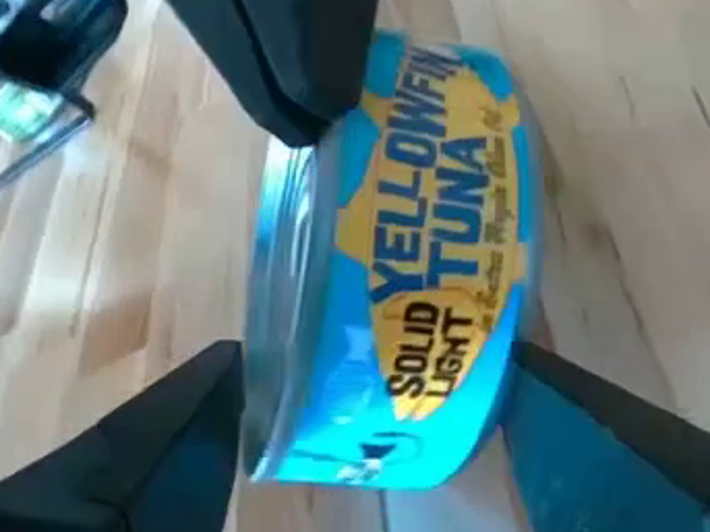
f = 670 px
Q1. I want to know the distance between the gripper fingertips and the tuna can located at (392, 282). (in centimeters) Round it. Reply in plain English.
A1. I'd put it at 3 centimetres.

